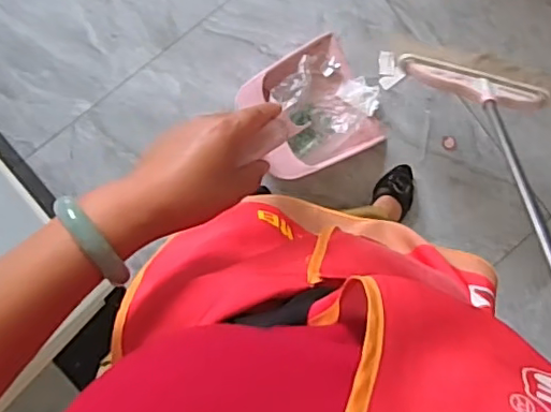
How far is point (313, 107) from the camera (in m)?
1.187
